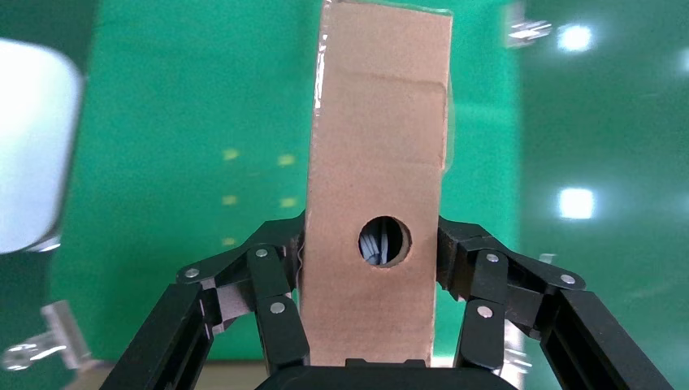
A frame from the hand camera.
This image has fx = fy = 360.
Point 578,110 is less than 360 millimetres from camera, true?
no
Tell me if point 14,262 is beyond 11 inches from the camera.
yes
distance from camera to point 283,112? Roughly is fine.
47 centimetres
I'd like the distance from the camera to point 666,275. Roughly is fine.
53 centimetres
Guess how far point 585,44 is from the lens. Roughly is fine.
55 centimetres
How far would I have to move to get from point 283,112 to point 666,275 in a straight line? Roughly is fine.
62 centimetres
